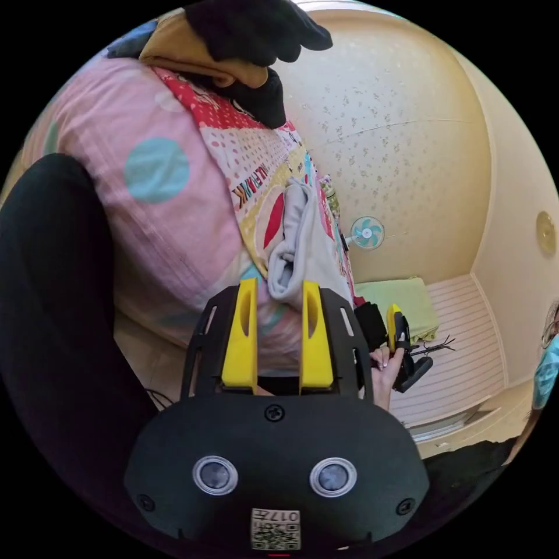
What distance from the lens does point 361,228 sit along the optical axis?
5.505 feet

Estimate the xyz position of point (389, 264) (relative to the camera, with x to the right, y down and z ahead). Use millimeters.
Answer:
(1728, -333, 2266)

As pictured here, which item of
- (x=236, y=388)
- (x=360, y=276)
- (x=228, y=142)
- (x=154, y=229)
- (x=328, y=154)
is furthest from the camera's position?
(x=360, y=276)

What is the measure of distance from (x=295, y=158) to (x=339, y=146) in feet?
3.681

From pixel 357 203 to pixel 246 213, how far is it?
6.388 feet

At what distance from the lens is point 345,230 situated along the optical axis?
1.921 m

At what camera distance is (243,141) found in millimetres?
208

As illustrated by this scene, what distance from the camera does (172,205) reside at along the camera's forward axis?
114 mm

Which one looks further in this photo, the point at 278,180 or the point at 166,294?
the point at 278,180

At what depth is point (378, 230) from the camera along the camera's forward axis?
1591 millimetres

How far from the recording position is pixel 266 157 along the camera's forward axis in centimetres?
28.8

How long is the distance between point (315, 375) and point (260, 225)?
189 mm

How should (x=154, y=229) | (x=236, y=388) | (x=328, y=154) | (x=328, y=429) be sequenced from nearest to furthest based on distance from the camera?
(x=328, y=429)
(x=236, y=388)
(x=154, y=229)
(x=328, y=154)

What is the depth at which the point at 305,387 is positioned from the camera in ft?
0.202

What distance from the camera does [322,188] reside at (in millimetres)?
1389

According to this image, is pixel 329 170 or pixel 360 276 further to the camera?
pixel 360 276

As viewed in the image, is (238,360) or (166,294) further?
(166,294)

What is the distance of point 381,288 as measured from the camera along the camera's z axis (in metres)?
2.478

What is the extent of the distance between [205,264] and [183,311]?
79mm

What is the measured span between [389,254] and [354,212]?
92.7cm

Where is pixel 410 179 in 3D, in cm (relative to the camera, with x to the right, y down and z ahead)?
(141.7, -116.1, 123.2)

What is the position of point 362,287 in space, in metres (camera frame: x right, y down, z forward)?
(1.402, 0.050, 2.630)
